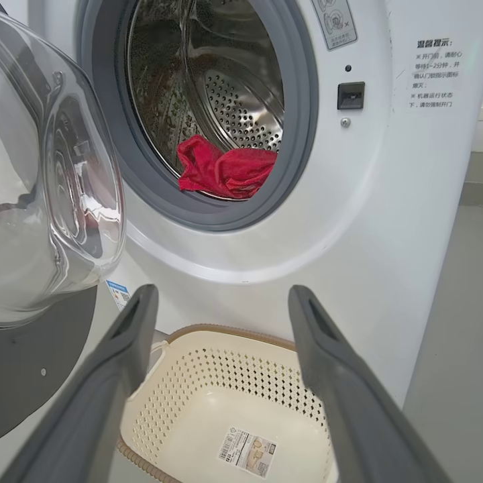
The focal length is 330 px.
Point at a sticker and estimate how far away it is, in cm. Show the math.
Pixel: (247, 451)
Opposite edges: (223, 442), (272, 461)
Size in pixels = √((272 - 223)² + (461 - 442)²) = 53 px
True size ≈ 7.6 cm
Distance from the camera = focal length × true size / size in pixels = 330 × 7.6 / 53 = 47.3 cm
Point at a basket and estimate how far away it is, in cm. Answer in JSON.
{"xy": [223, 423], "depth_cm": 53.2}
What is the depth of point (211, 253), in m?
0.51
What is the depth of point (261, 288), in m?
0.46
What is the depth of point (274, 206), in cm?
40.2
